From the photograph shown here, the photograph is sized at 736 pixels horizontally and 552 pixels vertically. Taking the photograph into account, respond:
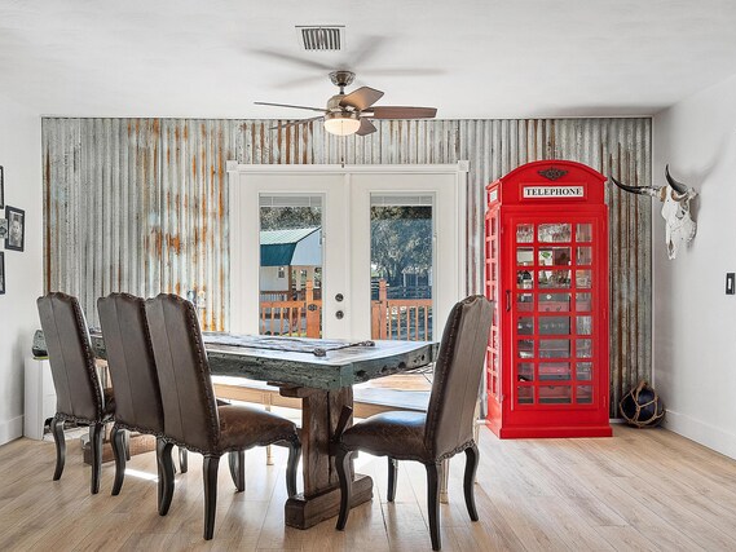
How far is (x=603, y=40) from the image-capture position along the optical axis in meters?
3.81

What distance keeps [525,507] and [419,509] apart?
55 cm

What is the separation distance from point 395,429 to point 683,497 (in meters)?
1.75

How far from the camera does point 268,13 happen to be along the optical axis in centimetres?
339

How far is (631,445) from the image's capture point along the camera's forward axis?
486 centimetres

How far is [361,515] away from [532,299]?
2286 mm

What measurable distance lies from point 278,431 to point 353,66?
7.55ft

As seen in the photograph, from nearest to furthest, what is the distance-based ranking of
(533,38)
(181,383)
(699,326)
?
1. (181,383)
2. (533,38)
3. (699,326)

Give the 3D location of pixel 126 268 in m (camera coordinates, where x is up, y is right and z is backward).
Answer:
(0.06, -1.99, -5.54)

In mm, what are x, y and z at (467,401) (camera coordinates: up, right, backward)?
(-597, 473, -3248)

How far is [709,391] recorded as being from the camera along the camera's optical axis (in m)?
4.83

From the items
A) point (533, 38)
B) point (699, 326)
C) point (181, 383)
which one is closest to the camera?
point (181, 383)

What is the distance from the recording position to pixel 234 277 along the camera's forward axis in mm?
5556

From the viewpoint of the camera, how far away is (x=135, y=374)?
135 inches

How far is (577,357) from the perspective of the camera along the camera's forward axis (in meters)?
5.03

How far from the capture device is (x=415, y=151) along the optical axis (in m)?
5.60

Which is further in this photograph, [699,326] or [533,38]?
[699,326]

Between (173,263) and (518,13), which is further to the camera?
(173,263)

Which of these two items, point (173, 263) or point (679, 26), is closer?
point (679, 26)

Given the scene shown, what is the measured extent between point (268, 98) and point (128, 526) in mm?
3089

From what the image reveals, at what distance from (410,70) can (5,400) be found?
363 centimetres

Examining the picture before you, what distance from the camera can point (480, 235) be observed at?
5.58 meters

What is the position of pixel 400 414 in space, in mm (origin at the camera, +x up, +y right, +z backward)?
(-674, 157, -3316)
